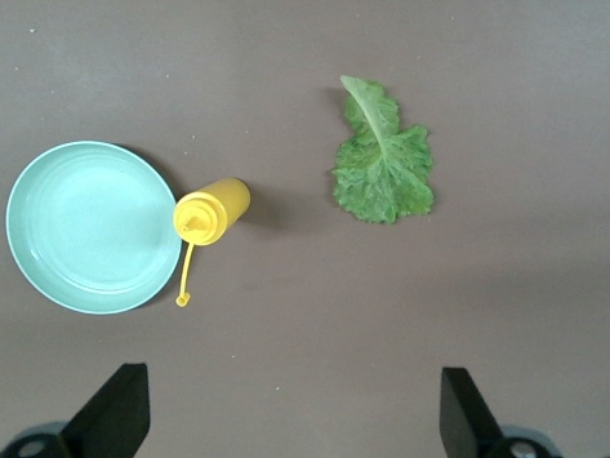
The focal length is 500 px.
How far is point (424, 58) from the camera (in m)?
0.548
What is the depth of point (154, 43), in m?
0.547
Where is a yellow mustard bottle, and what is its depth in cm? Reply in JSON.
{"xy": [213, 212], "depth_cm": 42.3}
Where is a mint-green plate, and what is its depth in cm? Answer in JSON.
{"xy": [93, 227], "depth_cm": 57.4}
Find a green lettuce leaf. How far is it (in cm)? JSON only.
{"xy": [381, 159], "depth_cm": 54.4}
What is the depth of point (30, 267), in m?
0.568
